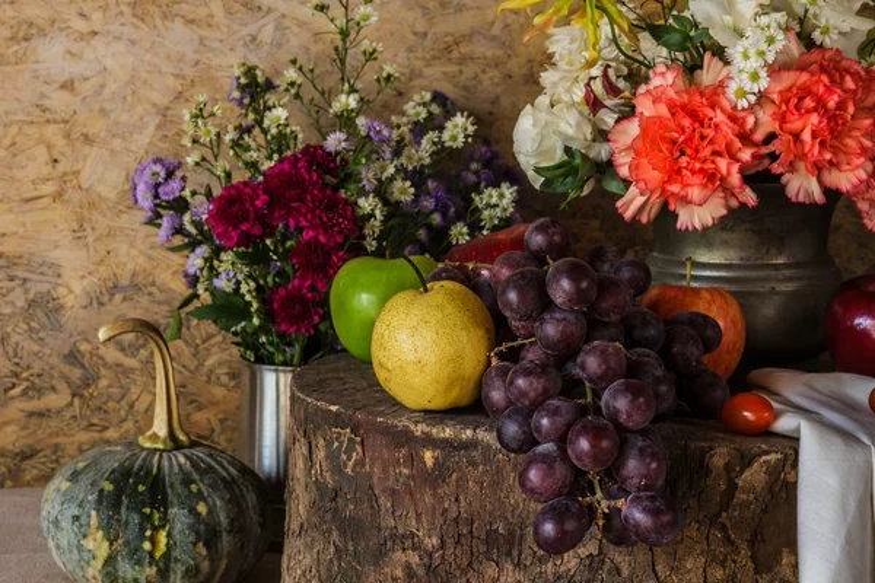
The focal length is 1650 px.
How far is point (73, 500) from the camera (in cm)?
113.3
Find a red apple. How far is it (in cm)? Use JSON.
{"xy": [709, 306], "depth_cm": 100.1}
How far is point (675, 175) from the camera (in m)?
0.989
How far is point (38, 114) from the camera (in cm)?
133.5
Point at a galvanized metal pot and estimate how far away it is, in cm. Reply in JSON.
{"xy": [761, 268], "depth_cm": 107.4}
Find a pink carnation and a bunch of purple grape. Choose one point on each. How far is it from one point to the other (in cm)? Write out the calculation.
Pink carnation: at (686, 147), depth ≈ 98.2 cm
Bunch of purple grape: at (589, 388), depth ≈ 89.1 cm
Gap in the image plane ≈ 15.2 cm
Depth gap = 98.2 - 89.1 = 9.1 cm
Total distance = √(gap in the image plane² + depth gap²) = √(15.2² + 9.1²) = 17.7 cm
